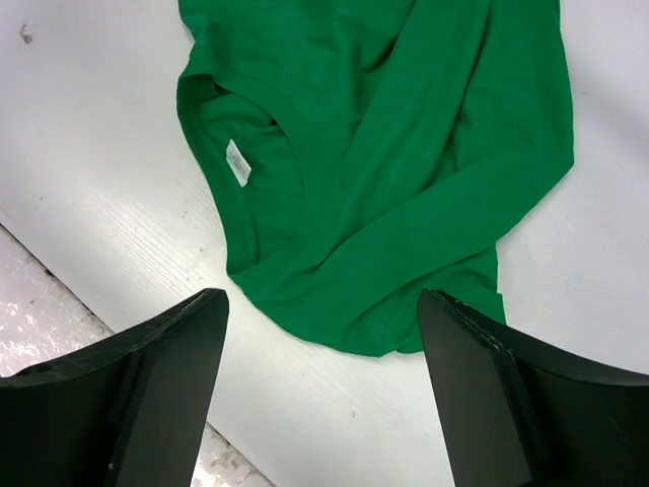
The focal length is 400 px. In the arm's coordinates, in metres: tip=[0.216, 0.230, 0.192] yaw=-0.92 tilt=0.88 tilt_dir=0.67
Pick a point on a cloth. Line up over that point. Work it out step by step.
Cloth: at (372, 139)
Where the gripper would land: (330, 272)
Gap right in the picture ~ 0.034 m
Gap up in the picture ~ 0.105 m
Picture right, in the arm's axes = (cos(yaw), sin(yaw)) = (cos(-0.92), sin(-0.92)) = (0.606, -0.796)
Picture up, in the arm's axes = (-sin(yaw), cos(yaw)) = (0.796, 0.606)
Move = gap right * picture right + gap up * picture up = 0.034 * (0.606, -0.796) + 0.105 * (0.796, 0.606) = (0.104, 0.037) m
Target = tip + move = (0.216, 0.230) + (0.104, 0.037) = (0.320, 0.267) m
Distance to move = sqrt(0.104**2 + 0.037**2) = 0.110 m
Lined up already (within 0.02 m)? 0.110 >= 0.02, so no
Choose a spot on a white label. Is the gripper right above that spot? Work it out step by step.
White label: at (239, 166)
Where the gripper would land: (330, 272)
Gap right in the picture ~ -0.075 m
Gap up in the picture ~ 0.088 m
Picture right, in the arm's axes = (cos(yaw), sin(yaw)) = (cos(-0.92), sin(-0.92)) = (0.606, -0.796)
Picture up, in the arm's axes = (-sin(yaw), cos(yaw)) = (0.796, 0.606)
Move = gap right * picture right + gap up * picture up = -0.075 * (0.606, -0.796) + 0.088 * (0.796, 0.606) = (0.025, 0.113) m
Target = tip + move = (0.216, 0.230) + (0.025, 0.113) = (0.241, 0.343) m
Distance to move = sqrt(0.025**2 + 0.113**2) = 0.116 m
Lined up (within 0.02 m)? 0.116 >= 0.02, so no
